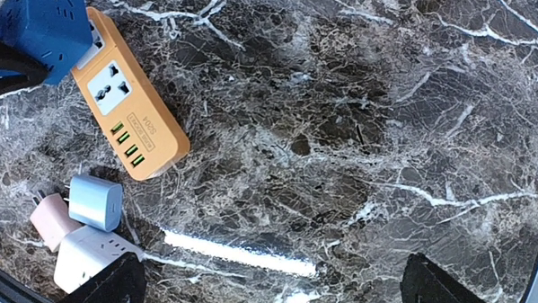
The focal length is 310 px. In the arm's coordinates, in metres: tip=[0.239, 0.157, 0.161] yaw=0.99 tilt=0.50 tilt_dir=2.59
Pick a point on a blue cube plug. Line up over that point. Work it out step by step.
Blue cube plug: pixel (41, 22)
Where the gripper would land: (278, 194)
Error right in the picture: about -0.151 m
Error up in the picture: about 0.119 m
Picture right, in the arm's axes = (cos(yaw), sin(yaw)) = (cos(0.99), sin(0.99)) = (0.549, 0.836)
Picture up, in the arm's axes = (-sin(yaw), cos(yaw)) = (-0.836, 0.549)
Move = error right * picture right + error up * picture up = -0.151 * (0.549, 0.836) + 0.119 * (-0.836, 0.549) = (-0.182, -0.061) m
Goal = tip + move = (0.239, 0.157) + (-0.182, -0.061) = (0.057, 0.096) m
Distance to move = sqrt((-0.182)^2 + (-0.061)^2) = 0.192 m
Lined up to begin with (within 0.02 m)? 0.192 >= 0.02, so no
